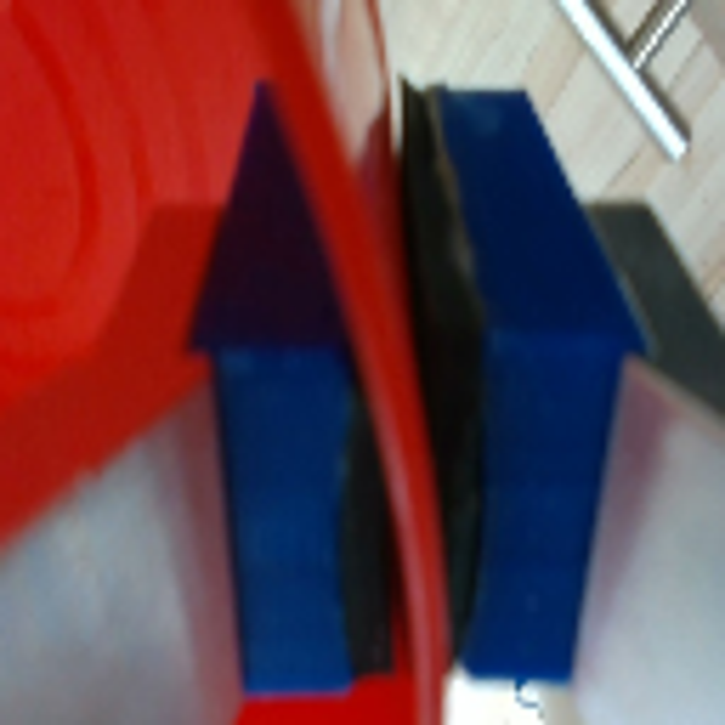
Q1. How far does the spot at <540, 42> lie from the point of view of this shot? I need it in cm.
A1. 54.1

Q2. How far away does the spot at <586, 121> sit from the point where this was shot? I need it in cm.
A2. 56.3

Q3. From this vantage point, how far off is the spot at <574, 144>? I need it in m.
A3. 0.571

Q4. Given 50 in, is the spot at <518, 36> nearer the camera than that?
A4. yes

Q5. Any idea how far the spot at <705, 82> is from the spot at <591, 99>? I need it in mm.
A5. 84

